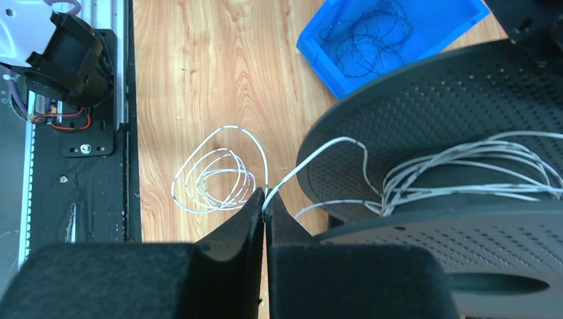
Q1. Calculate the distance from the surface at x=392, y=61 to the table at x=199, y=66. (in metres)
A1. About 0.334 m.

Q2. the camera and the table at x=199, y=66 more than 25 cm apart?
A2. Yes.

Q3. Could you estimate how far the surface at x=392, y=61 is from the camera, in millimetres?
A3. Roughly 506 mm from the viewpoint.

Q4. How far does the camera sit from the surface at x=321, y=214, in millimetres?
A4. Depth: 446 mm.

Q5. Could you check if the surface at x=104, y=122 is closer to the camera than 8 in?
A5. No.

